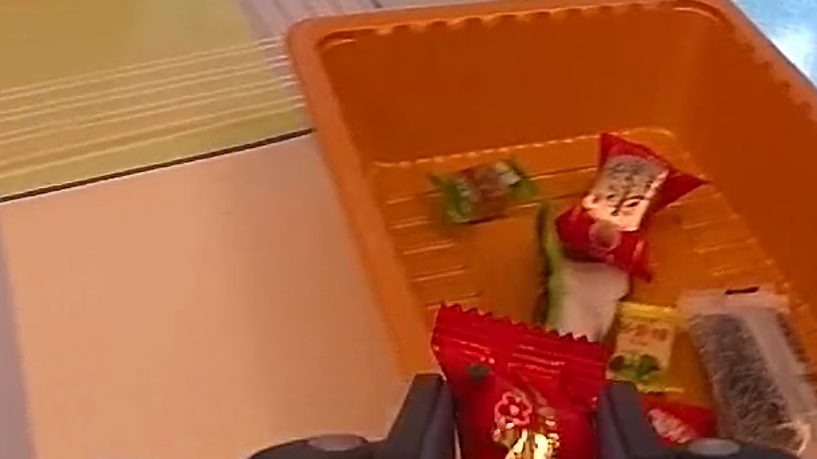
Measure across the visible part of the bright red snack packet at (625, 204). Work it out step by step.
Physical size ~ 5.2 cm
Edges: (596, 260), (654, 152)
Apparent size = sqrt((654 - 596)**2 + (260 - 152)**2) = 123 px
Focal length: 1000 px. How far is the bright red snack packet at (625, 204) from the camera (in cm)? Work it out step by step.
Distance = focal length * physical size / apparent size = 1000 * 5.2 / 123 = 42.3 cm
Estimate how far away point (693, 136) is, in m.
0.486
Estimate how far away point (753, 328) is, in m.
0.369
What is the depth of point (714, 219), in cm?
45.3
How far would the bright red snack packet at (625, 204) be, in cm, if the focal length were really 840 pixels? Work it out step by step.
Distance = focal length * physical size / apparent size = 840 * 5.2 / 123 = 35.5 cm
